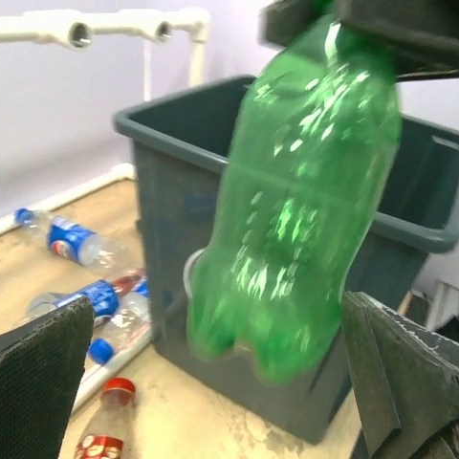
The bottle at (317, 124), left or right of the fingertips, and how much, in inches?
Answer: 1.3 inches to the right
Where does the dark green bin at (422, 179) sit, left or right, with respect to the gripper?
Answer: Right
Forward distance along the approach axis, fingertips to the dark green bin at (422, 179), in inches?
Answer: 12.0 inches
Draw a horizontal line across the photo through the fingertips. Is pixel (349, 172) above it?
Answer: Yes
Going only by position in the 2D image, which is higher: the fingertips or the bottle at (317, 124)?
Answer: The bottle at (317, 124)
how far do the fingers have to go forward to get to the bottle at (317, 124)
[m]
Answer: 0.040 meters
